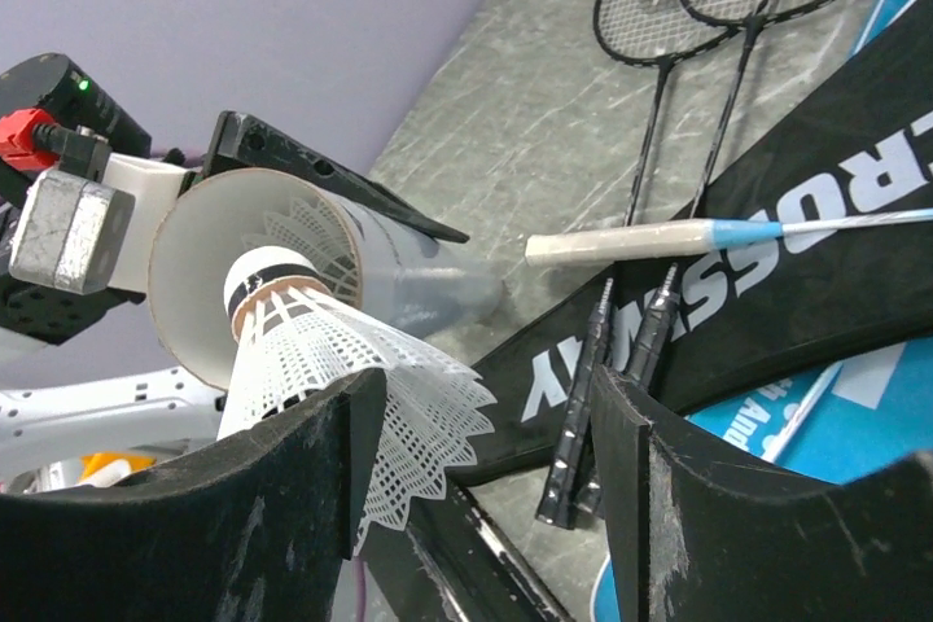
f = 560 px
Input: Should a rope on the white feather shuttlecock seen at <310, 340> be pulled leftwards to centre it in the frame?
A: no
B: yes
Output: A: no
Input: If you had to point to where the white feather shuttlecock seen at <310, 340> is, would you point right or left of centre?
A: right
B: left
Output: B: left
